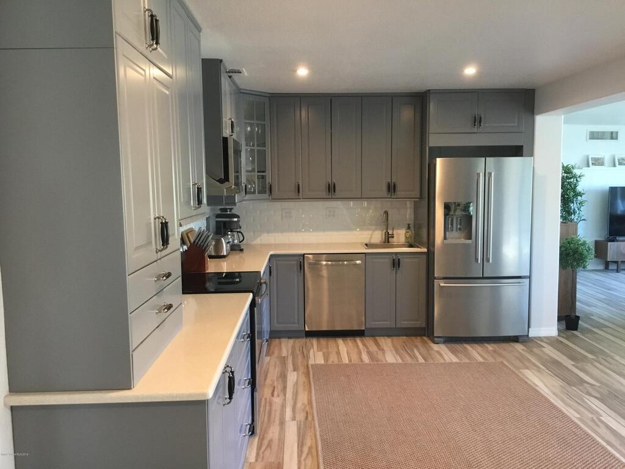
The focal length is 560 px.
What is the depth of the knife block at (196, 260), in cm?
422.0
